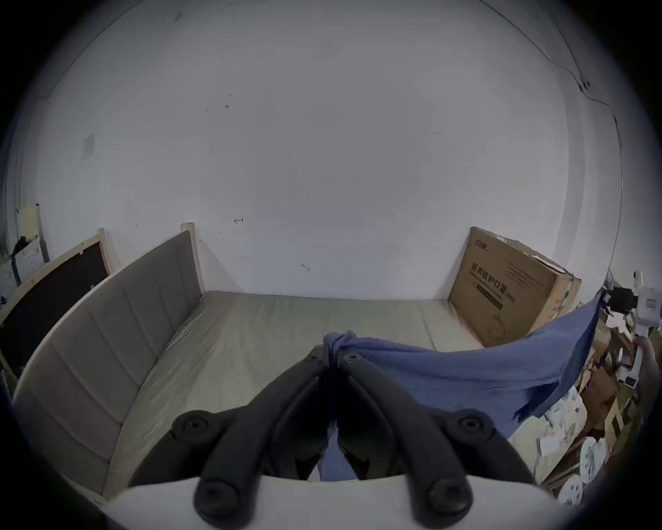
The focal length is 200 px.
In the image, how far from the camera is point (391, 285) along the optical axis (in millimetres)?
1058

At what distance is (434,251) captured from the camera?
3.253 ft

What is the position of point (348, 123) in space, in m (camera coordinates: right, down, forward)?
(0.074, -0.610, 0.692)

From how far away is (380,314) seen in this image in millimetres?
947

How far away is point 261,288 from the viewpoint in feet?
3.273

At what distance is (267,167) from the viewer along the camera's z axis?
2.463 feet

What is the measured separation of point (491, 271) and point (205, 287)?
1554 mm

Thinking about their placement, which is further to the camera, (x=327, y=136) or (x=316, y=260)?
(x=316, y=260)

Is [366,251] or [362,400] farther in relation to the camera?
[366,251]

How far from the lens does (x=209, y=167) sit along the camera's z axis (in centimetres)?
71.0

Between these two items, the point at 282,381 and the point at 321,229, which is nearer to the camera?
the point at 282,381

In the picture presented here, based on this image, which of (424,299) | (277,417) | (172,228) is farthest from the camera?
(424,299)

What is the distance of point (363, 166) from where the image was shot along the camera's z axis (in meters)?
0.783

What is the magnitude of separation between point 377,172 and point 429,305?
795mm

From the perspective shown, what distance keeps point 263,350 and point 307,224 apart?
568 millimetres

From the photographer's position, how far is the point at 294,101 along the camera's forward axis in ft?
2.064

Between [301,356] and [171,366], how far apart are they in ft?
1.634

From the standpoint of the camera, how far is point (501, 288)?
71.5cm

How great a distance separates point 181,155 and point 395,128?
1010 millimetres

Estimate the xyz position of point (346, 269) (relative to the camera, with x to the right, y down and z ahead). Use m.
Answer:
(0.075, 0.017, 0.989)

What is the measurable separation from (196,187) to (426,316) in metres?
1.338

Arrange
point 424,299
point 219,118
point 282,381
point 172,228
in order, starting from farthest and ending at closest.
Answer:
point 424,299 > point 172,228 > point 219,118 > point 282,381

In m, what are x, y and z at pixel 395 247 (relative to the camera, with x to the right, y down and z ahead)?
(0.327, -0.094, 0.963)
